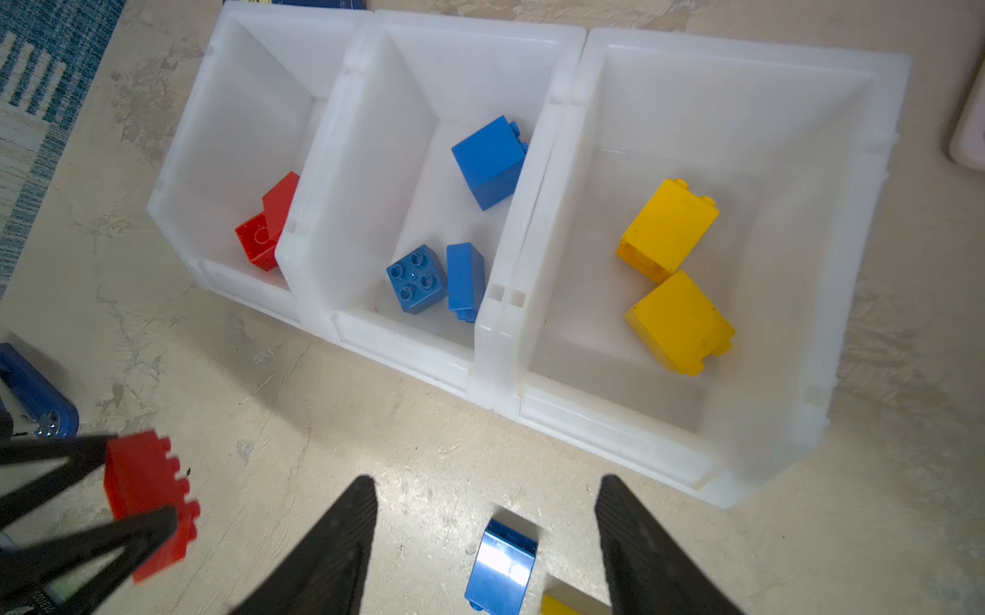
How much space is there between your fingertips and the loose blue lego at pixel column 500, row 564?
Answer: approx. 14 centimeters
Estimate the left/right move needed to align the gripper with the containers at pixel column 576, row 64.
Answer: right: 4 centimeters
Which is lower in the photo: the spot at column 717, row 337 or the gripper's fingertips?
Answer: the gripper's fingertips
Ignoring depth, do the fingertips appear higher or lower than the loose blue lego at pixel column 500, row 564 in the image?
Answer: higher
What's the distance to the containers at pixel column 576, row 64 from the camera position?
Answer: approx. 16 centimeters
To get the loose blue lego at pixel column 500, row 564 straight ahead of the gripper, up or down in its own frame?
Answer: down
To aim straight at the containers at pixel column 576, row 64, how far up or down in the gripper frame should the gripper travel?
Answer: up: 11 centimeters
